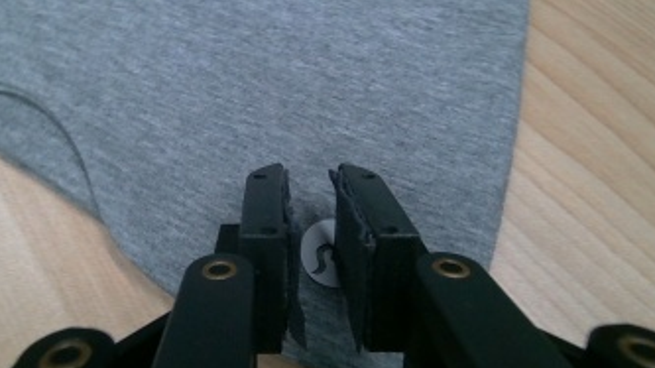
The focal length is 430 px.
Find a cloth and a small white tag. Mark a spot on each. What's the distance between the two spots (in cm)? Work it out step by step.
Cloth: at (203, 54), depth: about 13.0 cm
Small white tag: at (317, 254), depth: about 9.4 cm
Offset in the image plane: about 6.2 cm
Depth offset = 13.0 - 9.4 = 3.6 cm
Distance = sqrt(offset in the image plane^2 + depth offset^2) = sqrt(6.2^2 + 3.6^2) = 7.2 cm
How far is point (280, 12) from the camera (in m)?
0.139
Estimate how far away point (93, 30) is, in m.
0.125
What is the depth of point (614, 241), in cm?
11.3
